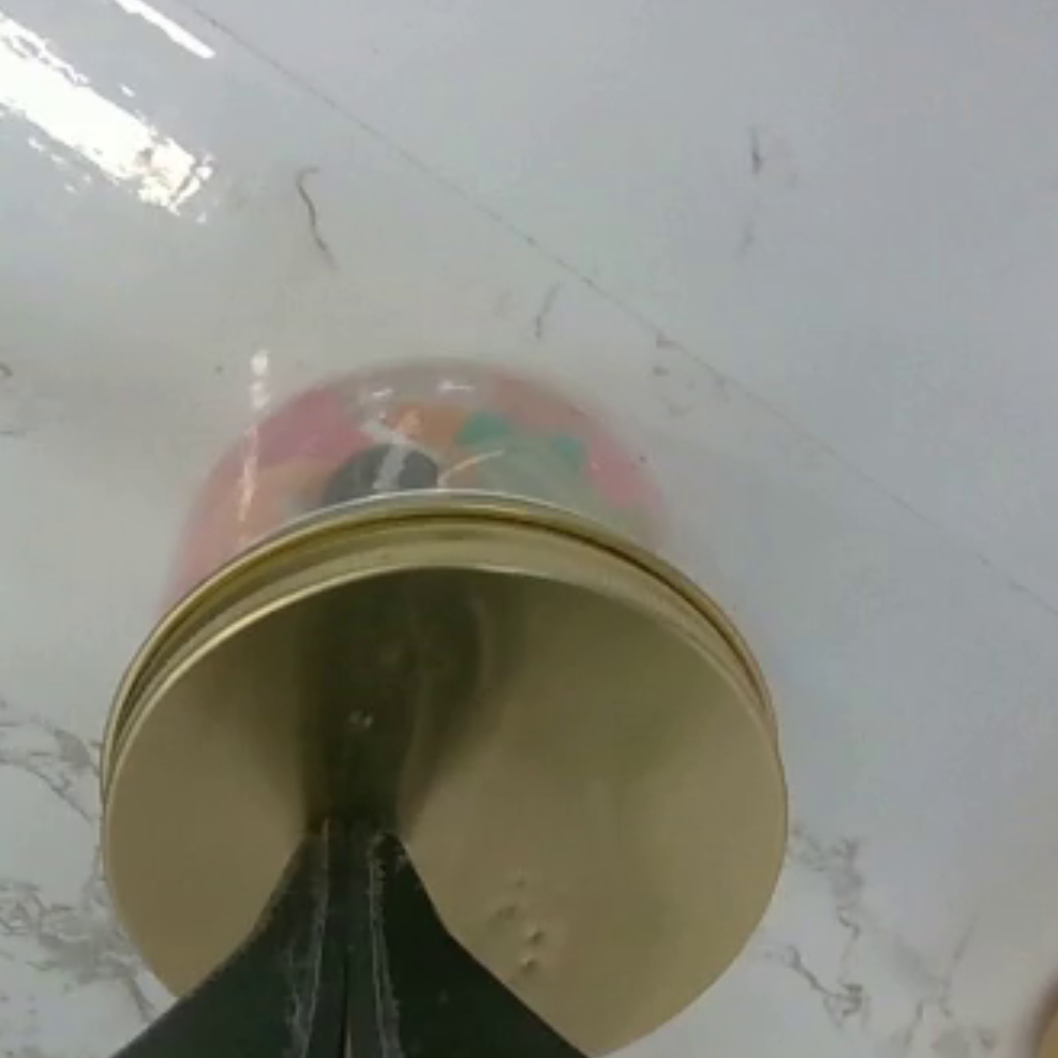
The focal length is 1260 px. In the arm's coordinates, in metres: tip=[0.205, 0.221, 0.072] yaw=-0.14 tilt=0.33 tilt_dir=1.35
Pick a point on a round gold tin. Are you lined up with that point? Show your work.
Round gold tin: pixel (483, 670)
Going straight down, the gripper lands at: (342, 605)
Error right in the image: about 0.015 m
Error up in the image: about 0.025 m, after correcting for the viewing angle (in raw pixels, the point is below the landing spot)
Image right, in the arm's axes = (cos(yaw), sin(yaw)) = (cos(-0.14), sin(-0.14)) = (0.990, -0.140)
Image up, in the arm's axes = (-sin(yaw), cos(yaw)) = (0.140, 0.990)
Move = error right * image right + error up * image up = 0.015 * (0.990, -0.140) + 0.025 * (0.140, 0.990) = (0.018, 0.023) m
New position = tip + move = (0.205, 0.221) + (0.018, 0.023) = (0.223, 0.244) m
Length of the move = sqrt(0.018^2 + 0.023^2) = 0.029 m
Lined up (within 0.02 m)? 0.029 >= 0.02, so no
